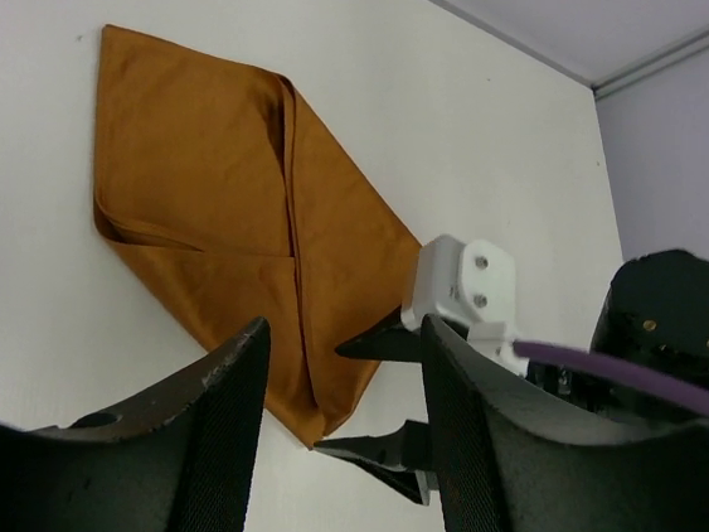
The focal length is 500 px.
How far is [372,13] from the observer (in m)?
0.546

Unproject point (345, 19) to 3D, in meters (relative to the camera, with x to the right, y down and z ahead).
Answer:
(-0.009, -0.262, 0.518)

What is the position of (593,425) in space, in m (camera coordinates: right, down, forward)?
(0.034, 0.023, 0.071)

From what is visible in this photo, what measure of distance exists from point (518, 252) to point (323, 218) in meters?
0.289

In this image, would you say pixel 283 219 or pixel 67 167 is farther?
pixel 283 219

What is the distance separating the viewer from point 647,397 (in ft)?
0.683

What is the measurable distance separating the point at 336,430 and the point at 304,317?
9.8 cm

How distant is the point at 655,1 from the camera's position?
0.681 meters

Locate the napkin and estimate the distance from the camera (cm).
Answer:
(200, 193), 38.1 cm

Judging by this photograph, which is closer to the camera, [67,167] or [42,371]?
[42,371]

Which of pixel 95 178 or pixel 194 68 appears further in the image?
pixel 194 68

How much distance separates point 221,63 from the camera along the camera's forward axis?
1.361ft

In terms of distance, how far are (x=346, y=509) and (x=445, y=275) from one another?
0.277 m

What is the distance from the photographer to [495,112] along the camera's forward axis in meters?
0.652

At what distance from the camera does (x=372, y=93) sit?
20.44 inches

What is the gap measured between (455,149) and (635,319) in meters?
0.417

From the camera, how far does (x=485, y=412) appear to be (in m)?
0.081

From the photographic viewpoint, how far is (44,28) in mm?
336
